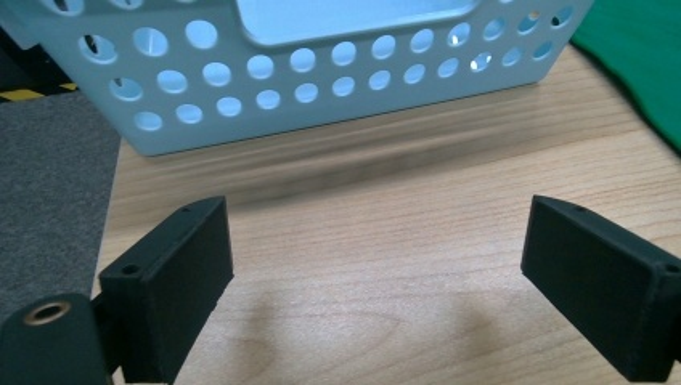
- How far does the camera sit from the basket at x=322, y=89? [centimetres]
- Around 13.8 centimetres.
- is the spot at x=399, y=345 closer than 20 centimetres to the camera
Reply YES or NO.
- YES
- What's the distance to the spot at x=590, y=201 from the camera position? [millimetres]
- I'd say 138 millimetres.
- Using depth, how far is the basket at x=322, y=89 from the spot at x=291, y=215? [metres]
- Roughly 0.051 metres in a straight line.
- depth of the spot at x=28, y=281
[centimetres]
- Its depth is about 71.7 centimetres.
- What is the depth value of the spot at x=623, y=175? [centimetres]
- The spot at x=623, y=175 sits about 14.4 centimetres away.
